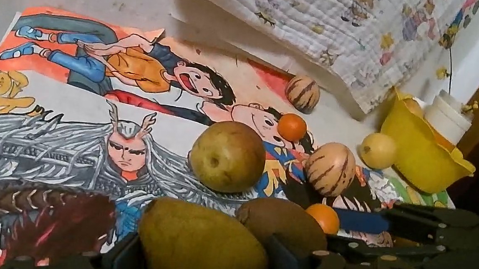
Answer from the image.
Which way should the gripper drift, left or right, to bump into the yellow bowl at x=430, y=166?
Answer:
Right.
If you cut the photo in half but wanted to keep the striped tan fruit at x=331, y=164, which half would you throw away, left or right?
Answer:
Left.
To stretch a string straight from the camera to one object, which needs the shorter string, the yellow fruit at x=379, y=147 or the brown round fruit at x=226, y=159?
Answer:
The brown round fruit.
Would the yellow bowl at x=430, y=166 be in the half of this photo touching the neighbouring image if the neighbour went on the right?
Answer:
Yes.
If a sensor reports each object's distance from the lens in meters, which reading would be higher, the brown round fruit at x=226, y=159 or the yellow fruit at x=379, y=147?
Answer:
The yellow fruit.
